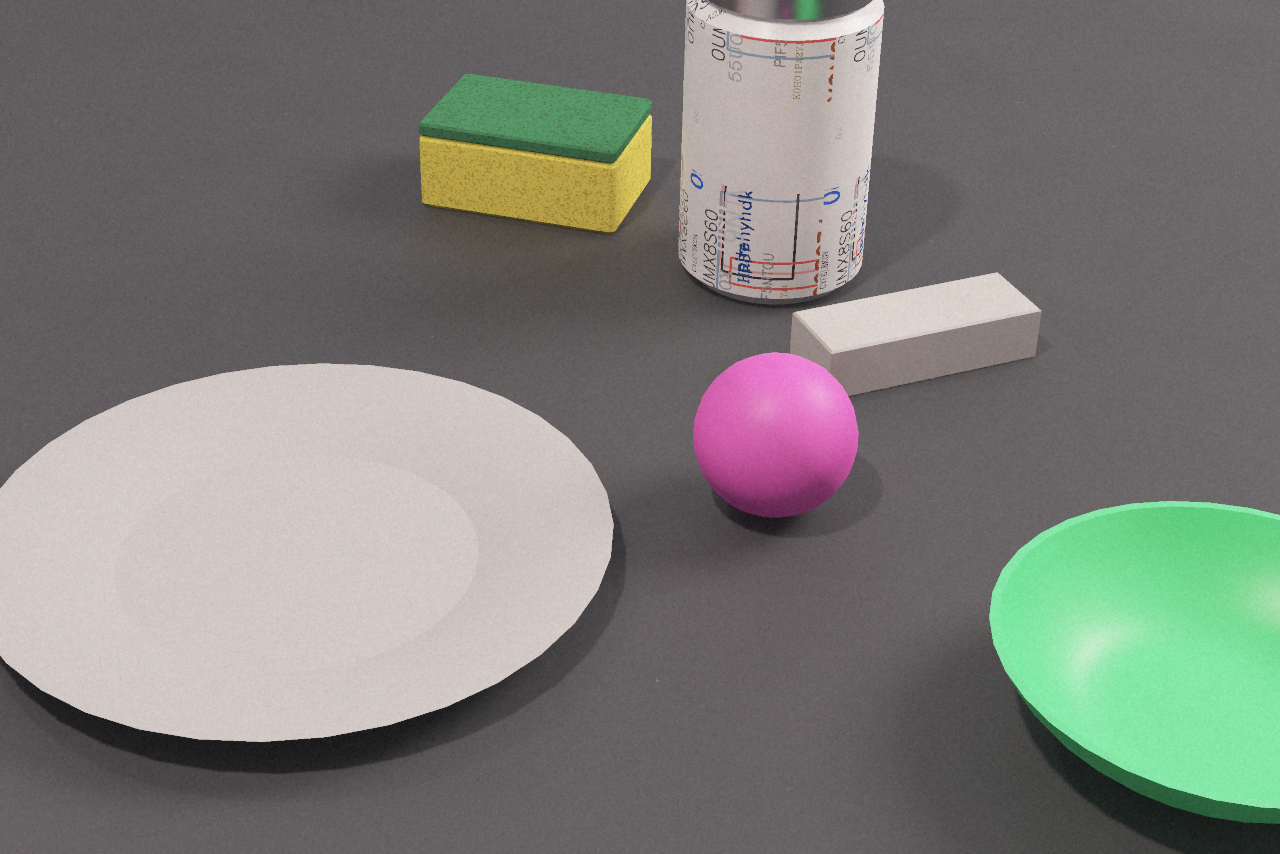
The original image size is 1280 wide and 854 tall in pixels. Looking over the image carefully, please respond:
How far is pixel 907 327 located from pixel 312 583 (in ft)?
0.83

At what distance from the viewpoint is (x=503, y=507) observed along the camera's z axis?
2.320 feet

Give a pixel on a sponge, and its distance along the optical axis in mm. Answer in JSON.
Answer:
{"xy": [536, 152], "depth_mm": 883}

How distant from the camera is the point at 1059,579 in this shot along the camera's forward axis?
0.66 meters

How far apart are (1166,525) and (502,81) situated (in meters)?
0.40

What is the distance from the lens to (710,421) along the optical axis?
69.6 centimetres

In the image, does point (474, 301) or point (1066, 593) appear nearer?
point (1066, 593)

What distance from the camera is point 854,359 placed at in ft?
2.55

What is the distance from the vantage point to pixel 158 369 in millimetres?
795

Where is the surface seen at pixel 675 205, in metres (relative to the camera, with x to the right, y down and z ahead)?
(0.016, -0.099, 0.919)

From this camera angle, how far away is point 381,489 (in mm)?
723

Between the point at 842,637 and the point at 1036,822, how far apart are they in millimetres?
97

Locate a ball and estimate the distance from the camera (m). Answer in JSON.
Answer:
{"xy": [775, 435], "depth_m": 0.683}

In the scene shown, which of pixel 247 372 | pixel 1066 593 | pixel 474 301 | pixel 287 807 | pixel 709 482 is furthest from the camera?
pixel 474 301

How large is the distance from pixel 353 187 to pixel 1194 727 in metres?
0.47

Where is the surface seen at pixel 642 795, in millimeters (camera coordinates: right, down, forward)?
(1, 107, 601)

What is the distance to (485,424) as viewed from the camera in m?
0.74

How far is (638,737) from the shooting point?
622 mm
